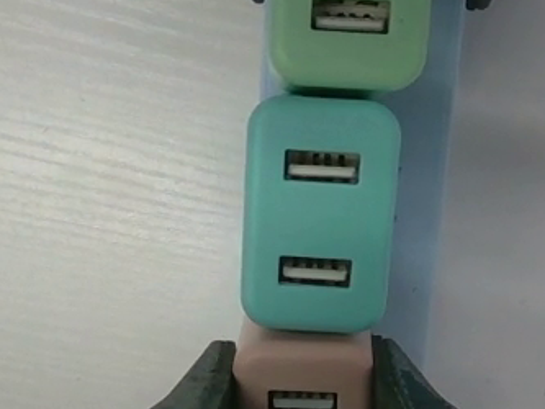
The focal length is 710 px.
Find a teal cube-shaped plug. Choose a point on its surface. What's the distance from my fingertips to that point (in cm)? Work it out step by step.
Where the fingertips would meet: at (302, 352), depth ≈ 15.0 cm
Teal cube-shaped plug: at (321, 139), depth ≈ 11.7 cm
Ahead = object depth − fingertip depth = 11.7 − 15.0 = -3.3 cm
Right of the fingertips ≈ 0.3 cm
Down from the fingertips ≈ -3.9 cm
Distance = √(ahead² + right² + down²) = √((-3.3)² + 0.3² + (-3.9)²) = 5.1 cm
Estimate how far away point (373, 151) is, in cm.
11.7
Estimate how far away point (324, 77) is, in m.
0.113
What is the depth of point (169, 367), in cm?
20.4
